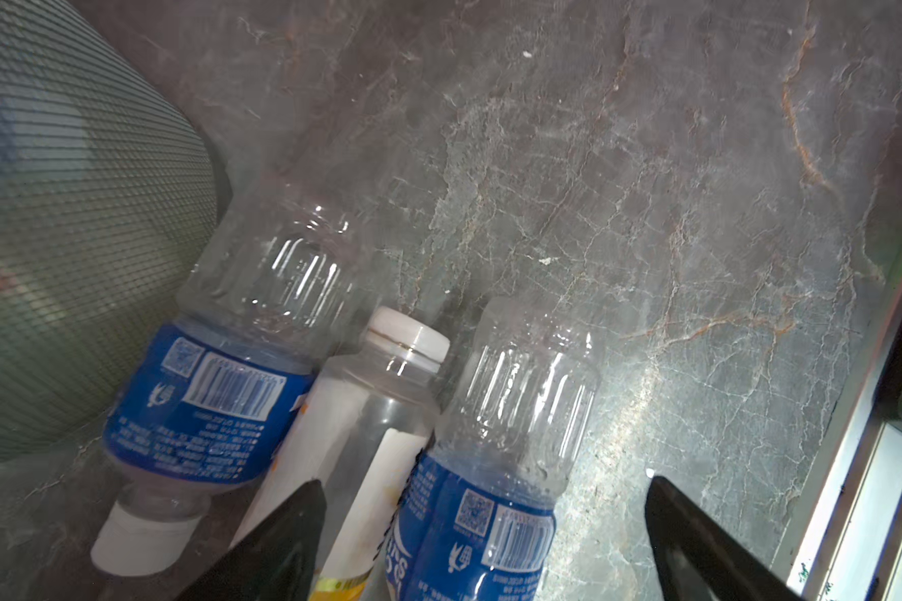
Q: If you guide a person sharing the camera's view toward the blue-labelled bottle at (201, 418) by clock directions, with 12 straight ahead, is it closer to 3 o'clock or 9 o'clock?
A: 9 o'clock
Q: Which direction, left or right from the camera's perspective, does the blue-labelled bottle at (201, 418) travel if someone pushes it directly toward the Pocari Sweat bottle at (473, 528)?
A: Right
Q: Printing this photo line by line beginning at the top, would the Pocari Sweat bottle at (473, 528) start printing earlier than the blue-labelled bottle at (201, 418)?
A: No
